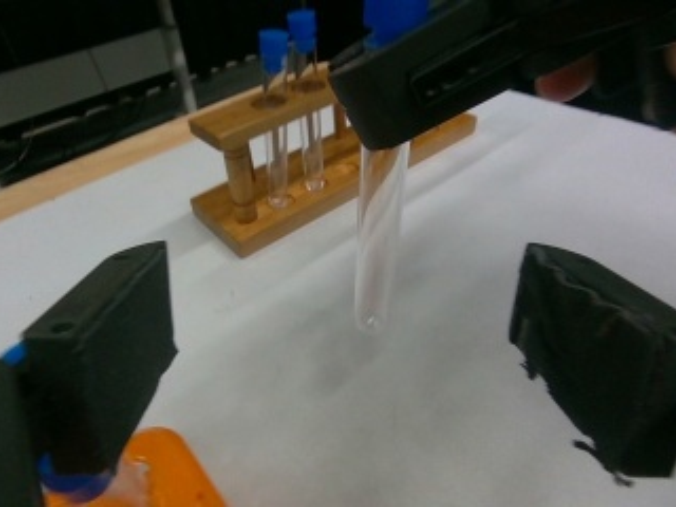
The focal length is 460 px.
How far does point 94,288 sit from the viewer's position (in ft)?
0.24

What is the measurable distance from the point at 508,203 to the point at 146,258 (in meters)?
0.29

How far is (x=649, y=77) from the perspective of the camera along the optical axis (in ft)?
0.36

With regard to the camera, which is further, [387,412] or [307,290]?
[307,290]

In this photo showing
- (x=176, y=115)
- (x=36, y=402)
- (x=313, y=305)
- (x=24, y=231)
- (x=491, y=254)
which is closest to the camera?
(x=36, y=402)

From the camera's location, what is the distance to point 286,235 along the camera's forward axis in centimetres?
31.1

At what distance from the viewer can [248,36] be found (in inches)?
91.85

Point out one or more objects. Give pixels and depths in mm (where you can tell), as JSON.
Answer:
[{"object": "wooden rack", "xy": [317, 180], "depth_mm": 325}, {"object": "held tube", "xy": [377, 231]}]

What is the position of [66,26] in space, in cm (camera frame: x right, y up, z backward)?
(-100.7, 84.4, -161.4)

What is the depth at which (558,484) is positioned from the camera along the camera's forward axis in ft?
0.62

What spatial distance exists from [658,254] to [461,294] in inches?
4.86

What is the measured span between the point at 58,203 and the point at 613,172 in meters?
0.43

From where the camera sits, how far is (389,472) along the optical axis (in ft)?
0.63

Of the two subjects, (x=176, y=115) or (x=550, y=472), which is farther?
(x=176, y=115)

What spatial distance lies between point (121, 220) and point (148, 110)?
74.81 inches

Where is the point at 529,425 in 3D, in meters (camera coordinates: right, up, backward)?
(0.083, -0.075, -0.207)

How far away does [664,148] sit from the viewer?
1.234 feet

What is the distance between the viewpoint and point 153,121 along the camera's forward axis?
1.92 metres
